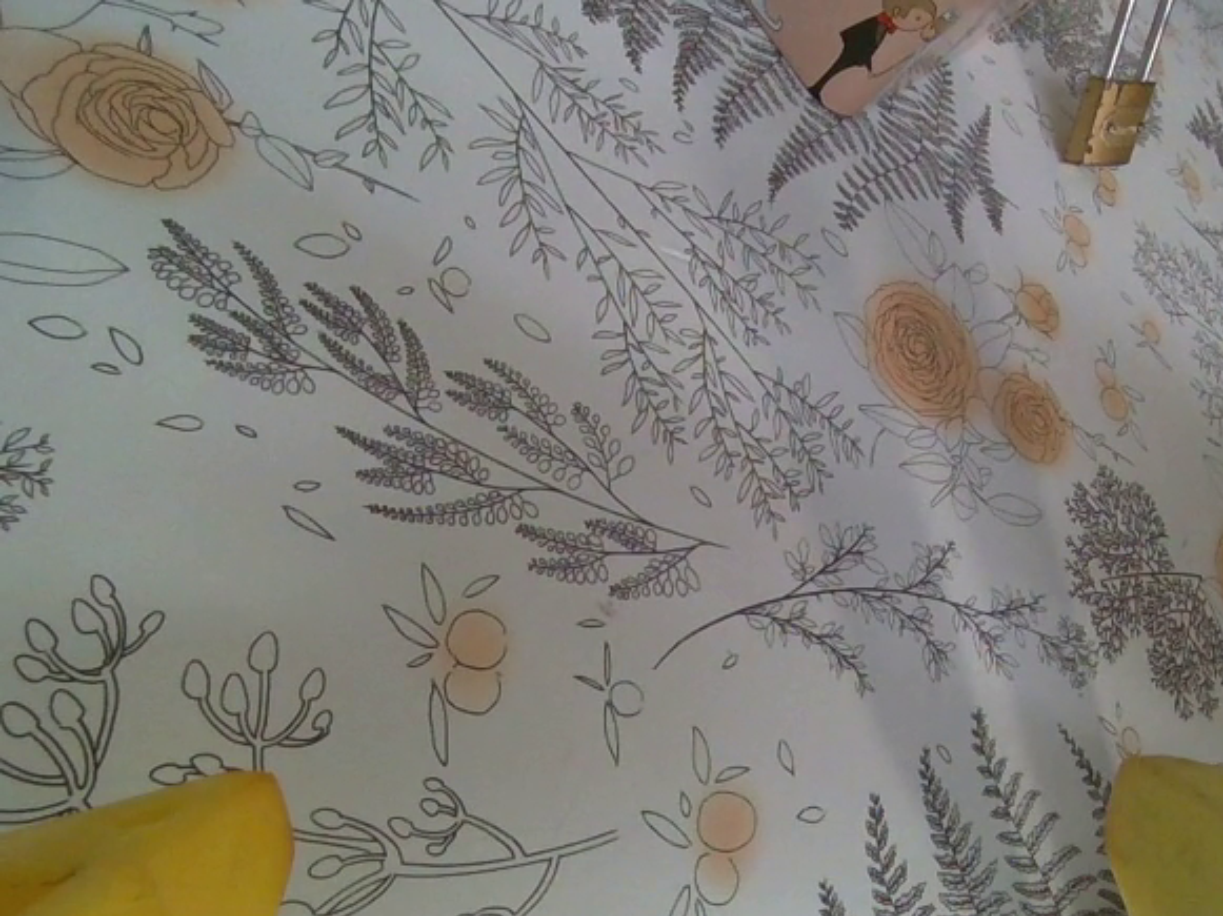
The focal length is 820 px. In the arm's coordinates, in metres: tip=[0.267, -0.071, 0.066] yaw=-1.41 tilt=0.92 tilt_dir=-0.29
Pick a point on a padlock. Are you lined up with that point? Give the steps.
Padlock: at (1110, 116)
Spot straight below the gripper: (537, 806)
Gap right in the picture ≈ 0.173 m
Gap up in the picture ≈ 0.208 m
Picture right, in the arm's axes = (cos(yaw), sin(yaw)) = (cos(-1.41), sin(-1.41)) = (0.160, -0.987)
Picture up, in the arm's axes = (-sin(yaw), cos(yaw)) = (0.987, 0.160)
Move = gap right * picture right + gap up * picture up = 0.173 * (0.160, -0.987) + 0.208 * (0.987, 0.160) = (0.233, -0.137) m
New position = tip + move = (0.267, -0.071) + (0.233, -0.137) = (0.500, -0.208) m
Length of the move = sqrt(0.233^2 + (-0.137)^2) = 0.270 m
Lined up (within 0.02 m)? 0.270 >= 0.02, so no
